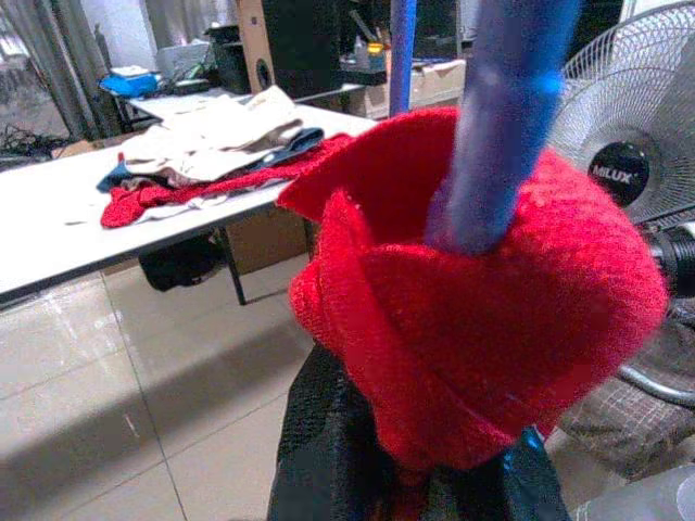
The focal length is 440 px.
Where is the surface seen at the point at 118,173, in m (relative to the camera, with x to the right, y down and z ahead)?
(-0.440, -0.169, 0.818)

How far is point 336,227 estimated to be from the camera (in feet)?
0.198

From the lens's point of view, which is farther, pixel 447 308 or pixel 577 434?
pixel 577 434

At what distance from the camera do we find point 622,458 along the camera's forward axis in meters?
0.703

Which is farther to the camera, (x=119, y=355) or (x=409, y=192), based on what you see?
(x=119, y=355)

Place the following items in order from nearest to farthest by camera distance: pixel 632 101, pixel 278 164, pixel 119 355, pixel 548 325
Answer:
pixel 548 325 < pixel 632 101 < pixel 278 164 < pixel 119 355

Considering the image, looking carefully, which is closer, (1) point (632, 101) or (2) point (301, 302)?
(2) point (301, 302)

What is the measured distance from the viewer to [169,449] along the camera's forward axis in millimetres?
1120

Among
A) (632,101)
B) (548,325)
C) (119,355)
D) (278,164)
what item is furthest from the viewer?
(119,355)

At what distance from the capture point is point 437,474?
0.062m

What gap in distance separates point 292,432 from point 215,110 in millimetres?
1012

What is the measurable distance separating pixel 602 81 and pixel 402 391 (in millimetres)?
732

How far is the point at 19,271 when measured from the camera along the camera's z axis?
0.637 m

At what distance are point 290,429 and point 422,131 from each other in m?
0.047

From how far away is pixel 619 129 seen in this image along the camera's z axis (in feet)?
2.057

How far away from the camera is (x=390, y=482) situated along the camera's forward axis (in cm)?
6.4

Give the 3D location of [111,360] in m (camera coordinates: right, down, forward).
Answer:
(-0.771, 0.311, 1.391)

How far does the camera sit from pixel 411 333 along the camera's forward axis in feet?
0.179

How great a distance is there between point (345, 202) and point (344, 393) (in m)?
0.028

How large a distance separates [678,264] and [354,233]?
341mm

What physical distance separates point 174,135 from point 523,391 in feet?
3.243

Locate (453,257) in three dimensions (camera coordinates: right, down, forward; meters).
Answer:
(0.012, -0.001, 0.052)

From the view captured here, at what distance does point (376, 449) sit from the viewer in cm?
6.4
